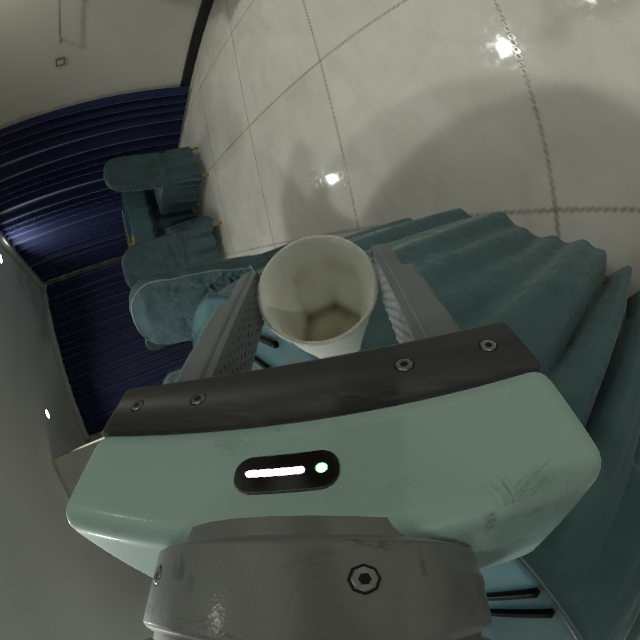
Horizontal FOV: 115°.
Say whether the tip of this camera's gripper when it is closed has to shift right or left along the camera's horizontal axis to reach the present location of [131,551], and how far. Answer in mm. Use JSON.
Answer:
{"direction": "left", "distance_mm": 38}

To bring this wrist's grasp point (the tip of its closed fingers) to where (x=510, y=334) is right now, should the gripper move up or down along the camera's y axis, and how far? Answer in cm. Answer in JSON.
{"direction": "down", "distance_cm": 2.9}

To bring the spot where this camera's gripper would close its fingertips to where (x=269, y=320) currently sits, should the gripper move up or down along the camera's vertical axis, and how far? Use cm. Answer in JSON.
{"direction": "down", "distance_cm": 2.6}

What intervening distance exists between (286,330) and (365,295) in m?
0.053

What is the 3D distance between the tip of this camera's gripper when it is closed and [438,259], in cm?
34.8

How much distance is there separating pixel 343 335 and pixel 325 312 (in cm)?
8.5

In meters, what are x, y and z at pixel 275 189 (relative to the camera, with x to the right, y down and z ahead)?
(-0.256, -0.751, 1.717)

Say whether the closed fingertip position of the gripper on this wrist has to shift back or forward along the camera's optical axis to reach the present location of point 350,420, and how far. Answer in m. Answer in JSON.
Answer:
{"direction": "back", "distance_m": 0.126}

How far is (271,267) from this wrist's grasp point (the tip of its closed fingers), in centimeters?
2.7

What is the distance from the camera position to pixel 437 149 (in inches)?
33.74

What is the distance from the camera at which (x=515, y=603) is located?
0.531ft

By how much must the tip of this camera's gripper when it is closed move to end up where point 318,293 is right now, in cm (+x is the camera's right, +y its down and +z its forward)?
(0.0, 0.7, 3.7)

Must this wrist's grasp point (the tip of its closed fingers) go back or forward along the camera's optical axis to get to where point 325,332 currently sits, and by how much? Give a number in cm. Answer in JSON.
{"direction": "forward", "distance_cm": 4.5}

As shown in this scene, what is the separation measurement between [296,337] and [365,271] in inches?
2.63

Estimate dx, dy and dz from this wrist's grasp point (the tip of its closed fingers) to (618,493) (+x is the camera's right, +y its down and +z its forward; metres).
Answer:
(0.304, 0.201, 0.001)

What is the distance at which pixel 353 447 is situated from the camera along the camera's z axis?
52 millimetres

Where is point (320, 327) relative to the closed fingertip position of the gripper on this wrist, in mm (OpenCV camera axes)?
(2, 31, 47)

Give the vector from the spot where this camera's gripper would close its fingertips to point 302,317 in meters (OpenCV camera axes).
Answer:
(-0.011, 0.024, 0.040)

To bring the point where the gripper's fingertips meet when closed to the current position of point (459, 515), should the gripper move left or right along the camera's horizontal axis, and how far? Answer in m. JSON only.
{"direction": "right", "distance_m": 0.022}

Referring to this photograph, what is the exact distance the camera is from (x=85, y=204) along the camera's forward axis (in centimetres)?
307.1
